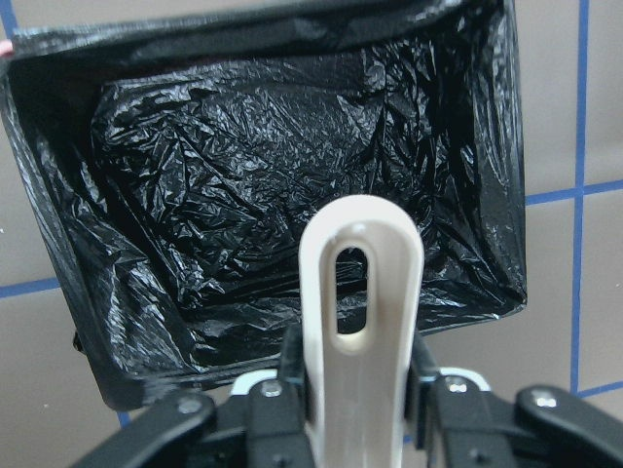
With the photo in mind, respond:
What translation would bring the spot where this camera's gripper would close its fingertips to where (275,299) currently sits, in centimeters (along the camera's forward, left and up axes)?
(24.3, 5.0, -2.0)

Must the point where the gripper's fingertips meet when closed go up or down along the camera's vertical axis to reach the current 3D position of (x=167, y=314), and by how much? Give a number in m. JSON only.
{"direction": "down", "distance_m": 0.022}

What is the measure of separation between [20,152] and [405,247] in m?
0.261

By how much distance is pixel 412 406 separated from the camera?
0.129m

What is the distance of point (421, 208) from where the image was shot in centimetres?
41.2

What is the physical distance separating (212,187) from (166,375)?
0.494ft

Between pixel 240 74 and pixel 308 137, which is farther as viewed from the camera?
pixel 308 137

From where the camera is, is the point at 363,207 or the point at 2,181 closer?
the point at 363,207

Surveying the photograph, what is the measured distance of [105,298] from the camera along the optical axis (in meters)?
0.318

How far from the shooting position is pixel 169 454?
0.092 meters

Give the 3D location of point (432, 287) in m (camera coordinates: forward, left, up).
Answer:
(0.407, -0.101, -0.049)

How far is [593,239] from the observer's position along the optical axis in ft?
1.533

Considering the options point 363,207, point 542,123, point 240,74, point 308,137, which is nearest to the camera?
point 363,207

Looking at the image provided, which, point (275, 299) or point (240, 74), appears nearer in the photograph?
point (240, 74)

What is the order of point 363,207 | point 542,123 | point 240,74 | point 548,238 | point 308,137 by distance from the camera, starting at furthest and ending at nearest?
1. point 548,238
2. point 542,123
3. point 308,137
4. point 240,74
5. point 363,207

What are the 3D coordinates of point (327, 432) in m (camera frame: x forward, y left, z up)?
(0.161, -0.003, -0.071)

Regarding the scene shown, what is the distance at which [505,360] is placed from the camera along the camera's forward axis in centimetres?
48.7

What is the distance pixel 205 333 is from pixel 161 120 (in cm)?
17.5

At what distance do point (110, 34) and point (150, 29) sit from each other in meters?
0.022

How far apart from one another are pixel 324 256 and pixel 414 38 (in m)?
0.288

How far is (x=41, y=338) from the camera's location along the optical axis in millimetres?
398

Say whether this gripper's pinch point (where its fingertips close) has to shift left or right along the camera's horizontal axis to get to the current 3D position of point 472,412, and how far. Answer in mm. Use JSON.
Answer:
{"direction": "right", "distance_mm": 20}

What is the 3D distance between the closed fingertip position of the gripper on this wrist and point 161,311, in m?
0.219

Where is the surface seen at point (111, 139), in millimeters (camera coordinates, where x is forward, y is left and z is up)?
(350, 160, 71)

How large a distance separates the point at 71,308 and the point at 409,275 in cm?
26.4

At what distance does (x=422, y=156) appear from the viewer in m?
0.399

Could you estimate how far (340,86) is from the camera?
375 millimetres
